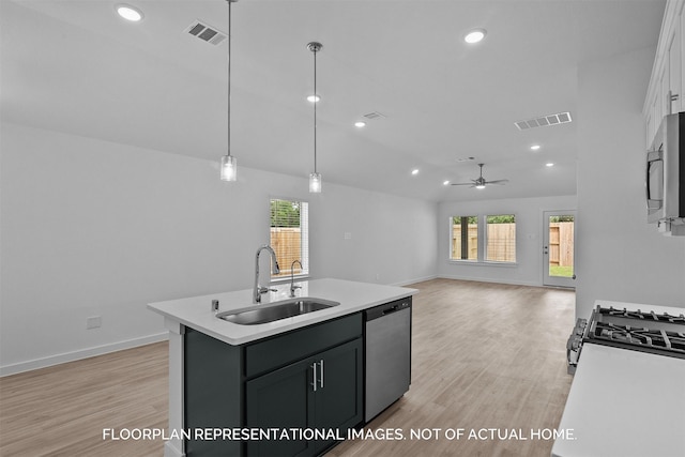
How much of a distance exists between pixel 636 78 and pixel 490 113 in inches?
61.3

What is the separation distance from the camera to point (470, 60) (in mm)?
2975

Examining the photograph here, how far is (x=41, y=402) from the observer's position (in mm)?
2832

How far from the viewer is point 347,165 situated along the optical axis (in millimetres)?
6242

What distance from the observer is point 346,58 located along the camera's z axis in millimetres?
2953

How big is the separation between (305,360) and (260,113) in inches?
126

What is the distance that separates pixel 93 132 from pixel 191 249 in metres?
1.76

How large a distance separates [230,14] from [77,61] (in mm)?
1547

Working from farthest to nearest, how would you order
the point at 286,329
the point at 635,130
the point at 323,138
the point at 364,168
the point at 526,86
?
the point at 364,168 → the point at 323,138 → the point at 526,86 → the point at 635,130 → the point at 286,329

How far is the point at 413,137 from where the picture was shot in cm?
540

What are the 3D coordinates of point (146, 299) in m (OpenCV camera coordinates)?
(-2.45, 0.88, 4.23)

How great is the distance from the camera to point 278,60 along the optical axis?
299cm

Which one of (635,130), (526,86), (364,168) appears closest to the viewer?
(635,130)

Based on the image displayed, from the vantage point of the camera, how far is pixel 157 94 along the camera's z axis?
3441 millimetres

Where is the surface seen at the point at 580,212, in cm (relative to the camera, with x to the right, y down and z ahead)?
(228, -15, 324)

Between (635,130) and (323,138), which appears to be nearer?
(635,130)

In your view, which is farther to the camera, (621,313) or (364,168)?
(364,168)

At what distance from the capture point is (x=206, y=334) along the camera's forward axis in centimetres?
184

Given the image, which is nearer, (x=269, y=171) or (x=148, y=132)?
(x=148, y=132)

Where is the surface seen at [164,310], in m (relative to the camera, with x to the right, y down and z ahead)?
(-1.12, 0.52, 2.12)

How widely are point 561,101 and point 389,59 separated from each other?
235 centimetres

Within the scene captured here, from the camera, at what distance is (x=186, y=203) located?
15.0 ft

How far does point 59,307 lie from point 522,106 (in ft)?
18.8
